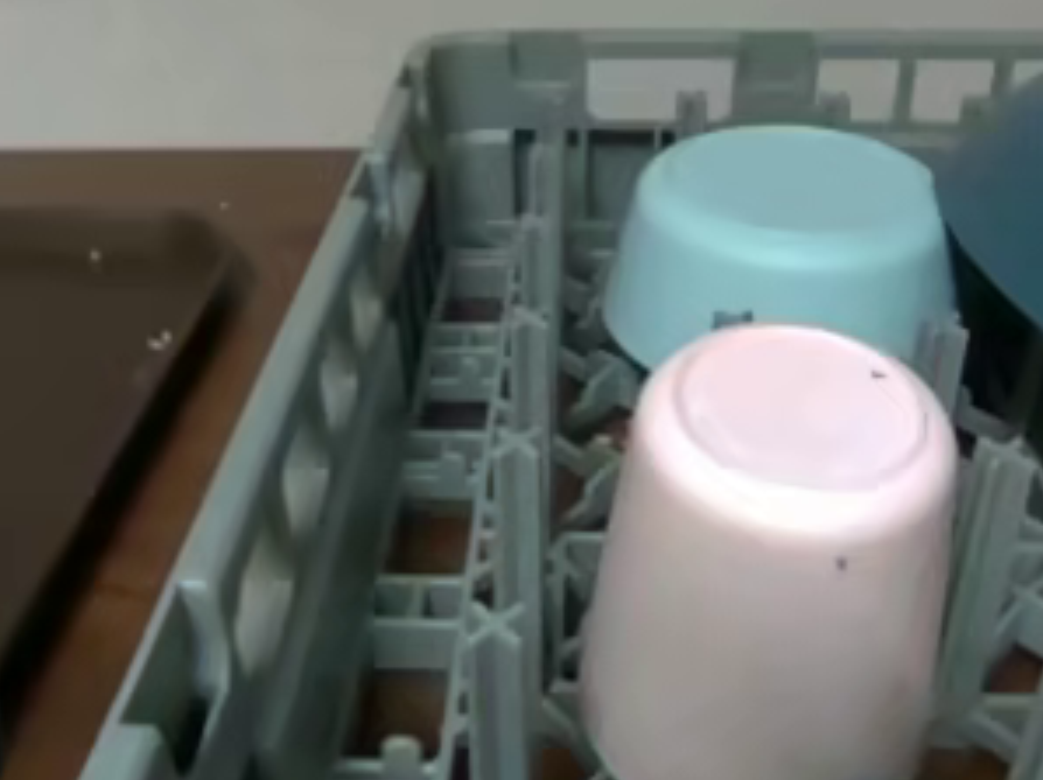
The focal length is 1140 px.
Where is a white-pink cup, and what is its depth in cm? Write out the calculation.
Pixel: (771, 571)
Edge pixels: (603, 566), (940, 608)
Size in the image = √((940 − 603)² + (608 − 566)²) = 340 px
Actual size ≈ 6.0 cm
Distance from the camera = focal length × actual size ÷ size in the image = 1140 × 6.0 ÷ 340 = 20.1 cm
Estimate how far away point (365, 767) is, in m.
0.264
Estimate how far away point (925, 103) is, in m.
0.476
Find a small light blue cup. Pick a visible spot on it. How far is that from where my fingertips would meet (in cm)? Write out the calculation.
Where the fingertips would meet: at (529, 727), depth ≈ 9.5 cm
Small light blue cup: at (778, 232), depth ≈ 32.2 cm
Forward = object depth − fingertip depth = 32.2 − 9.5 = 22.7 cm
Right of the fingertips ≈ 7.0 cm
Down from the fingertips ≈ -5.7 cm
Total distance = √(forward² + right² + down²) = √(22.7² + 7.0² + (-5.7)²) = 24.4 cm
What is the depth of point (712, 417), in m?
0.199
